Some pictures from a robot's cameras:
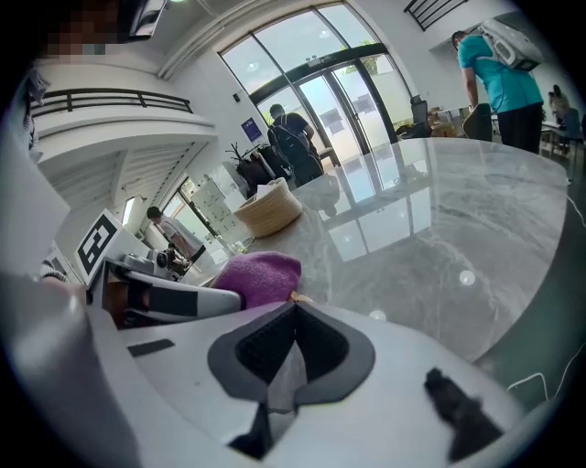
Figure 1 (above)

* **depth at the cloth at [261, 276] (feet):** 0.4
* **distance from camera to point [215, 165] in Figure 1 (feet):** 9.3
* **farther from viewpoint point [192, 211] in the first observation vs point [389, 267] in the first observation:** point [192, 211] in the first observation
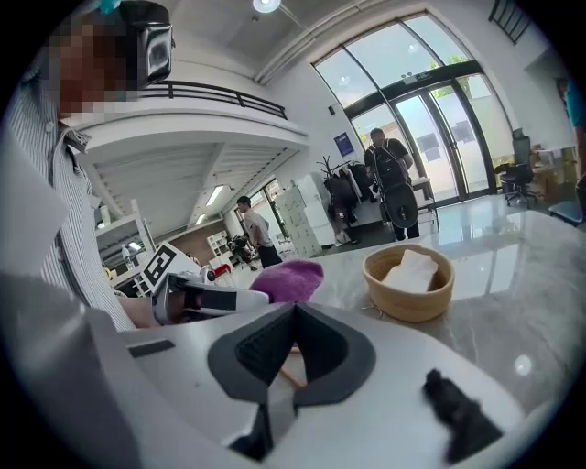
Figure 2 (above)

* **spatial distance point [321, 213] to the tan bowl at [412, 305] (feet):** 9.2
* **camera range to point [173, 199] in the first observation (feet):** 11.8
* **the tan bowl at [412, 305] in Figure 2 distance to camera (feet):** 0.6
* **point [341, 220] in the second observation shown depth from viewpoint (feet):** 8.0
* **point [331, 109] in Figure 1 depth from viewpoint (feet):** 7.9
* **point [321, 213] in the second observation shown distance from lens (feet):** 9.5
